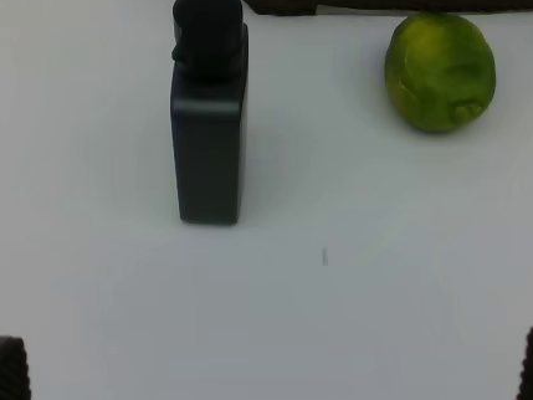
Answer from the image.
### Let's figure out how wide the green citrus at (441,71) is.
0.065 metres.

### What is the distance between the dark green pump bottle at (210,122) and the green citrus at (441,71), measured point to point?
0.165 metres.

